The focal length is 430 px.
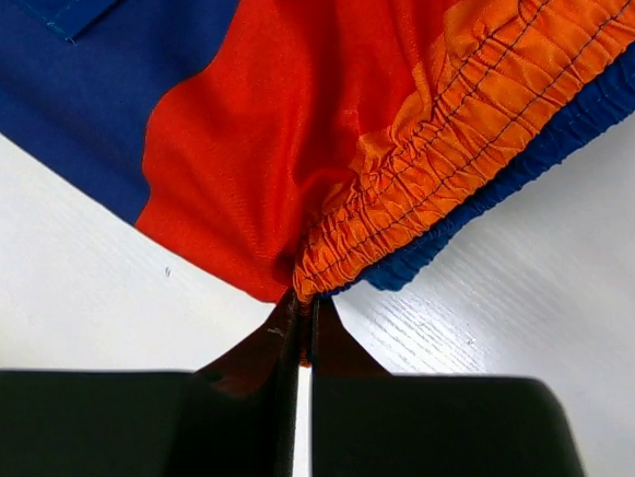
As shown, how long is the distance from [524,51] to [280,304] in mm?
91

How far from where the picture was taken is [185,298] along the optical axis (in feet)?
0.712

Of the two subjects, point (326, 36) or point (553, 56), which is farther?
point (326, 36)

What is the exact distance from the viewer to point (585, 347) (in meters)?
0.173

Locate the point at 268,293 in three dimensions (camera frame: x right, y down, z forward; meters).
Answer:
(-0.019, 0.021, 0.166)

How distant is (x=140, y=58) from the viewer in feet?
0.567

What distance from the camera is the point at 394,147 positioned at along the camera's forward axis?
12.3 centimetres

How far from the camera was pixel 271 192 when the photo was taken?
15.5 cm

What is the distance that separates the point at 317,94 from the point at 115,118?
90mm

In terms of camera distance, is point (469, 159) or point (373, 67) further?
point (373, 67)

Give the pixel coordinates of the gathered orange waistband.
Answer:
[448,190]

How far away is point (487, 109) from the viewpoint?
0.106 m

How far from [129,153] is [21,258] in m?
0.109

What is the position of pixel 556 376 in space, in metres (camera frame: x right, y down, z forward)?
(0.103, 0.060, 0.181)

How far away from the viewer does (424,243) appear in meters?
0.127

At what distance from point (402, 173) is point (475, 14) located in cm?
4.4

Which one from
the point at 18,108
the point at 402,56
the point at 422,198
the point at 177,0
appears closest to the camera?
the point at 422,198

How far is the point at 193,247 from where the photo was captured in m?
0.178
